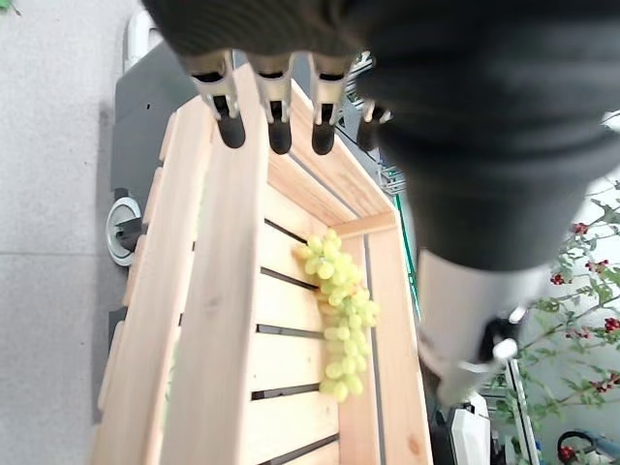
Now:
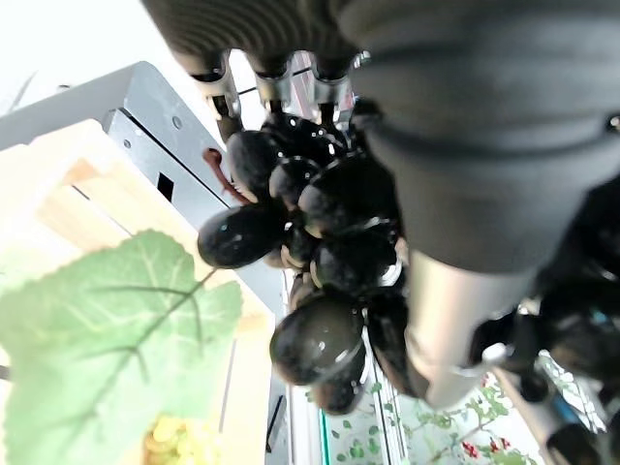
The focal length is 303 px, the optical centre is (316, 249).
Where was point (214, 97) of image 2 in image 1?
on the gripper
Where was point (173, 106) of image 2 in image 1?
hidden
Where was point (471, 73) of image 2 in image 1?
on the gripper
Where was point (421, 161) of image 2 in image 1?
on the gripper
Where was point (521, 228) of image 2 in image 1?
on the gripper
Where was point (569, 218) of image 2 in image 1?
on the gripper
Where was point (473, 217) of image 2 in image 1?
on the gripper
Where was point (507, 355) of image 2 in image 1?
on the gripper
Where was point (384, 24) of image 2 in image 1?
on the gripper
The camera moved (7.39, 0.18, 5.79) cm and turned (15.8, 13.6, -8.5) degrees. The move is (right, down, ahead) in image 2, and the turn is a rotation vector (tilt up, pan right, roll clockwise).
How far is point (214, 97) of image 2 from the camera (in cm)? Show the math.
In image 1: it moves with the camera, so can't triangulate
Depth ≈ 12.0 cm
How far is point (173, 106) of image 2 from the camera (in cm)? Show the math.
In image 1: hidden, so can't triangulate
Depth ≈ 51.9 cm
